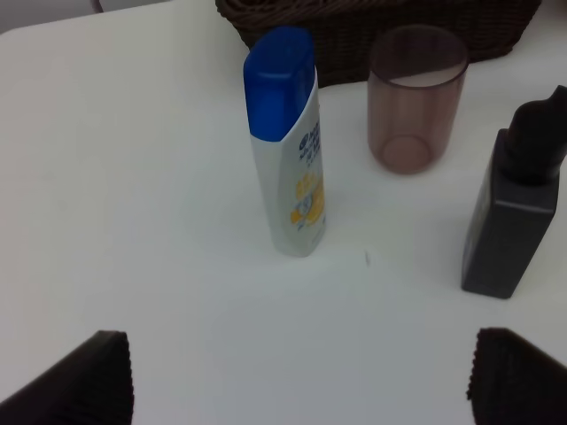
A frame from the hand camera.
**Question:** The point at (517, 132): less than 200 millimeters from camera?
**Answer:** No

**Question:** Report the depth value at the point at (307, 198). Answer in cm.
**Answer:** Depth: 37.3 centimeters.

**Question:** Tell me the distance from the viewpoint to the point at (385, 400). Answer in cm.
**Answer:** 35.5 centimeters from the camera.

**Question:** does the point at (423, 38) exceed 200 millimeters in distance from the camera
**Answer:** Yes

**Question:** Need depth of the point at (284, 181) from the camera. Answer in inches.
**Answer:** 13.6 inches.

